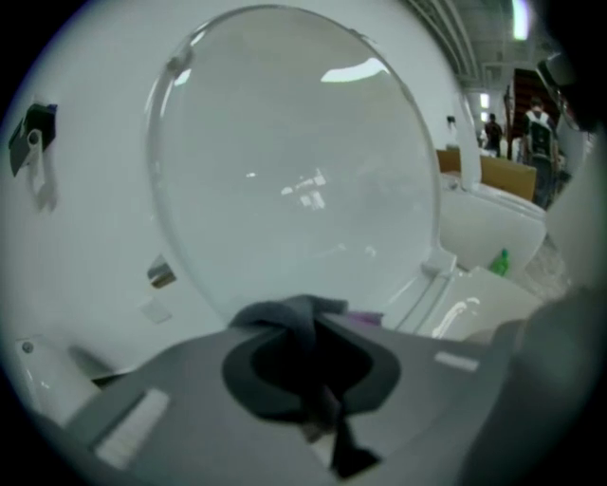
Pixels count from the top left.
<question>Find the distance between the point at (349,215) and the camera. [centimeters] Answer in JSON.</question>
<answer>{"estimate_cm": 14.5}</answer>
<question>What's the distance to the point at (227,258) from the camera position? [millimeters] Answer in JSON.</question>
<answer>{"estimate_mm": 95}</answer>
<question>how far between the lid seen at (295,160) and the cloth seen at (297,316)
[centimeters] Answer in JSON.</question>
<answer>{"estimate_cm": 11.6}</answer>
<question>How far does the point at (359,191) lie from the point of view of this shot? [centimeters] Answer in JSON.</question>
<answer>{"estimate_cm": 14.7}</answer>
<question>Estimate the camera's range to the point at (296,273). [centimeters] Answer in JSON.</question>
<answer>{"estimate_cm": 12.5}</answer>
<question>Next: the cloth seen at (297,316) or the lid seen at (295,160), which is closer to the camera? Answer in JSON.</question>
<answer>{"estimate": "cloth"}</answer>
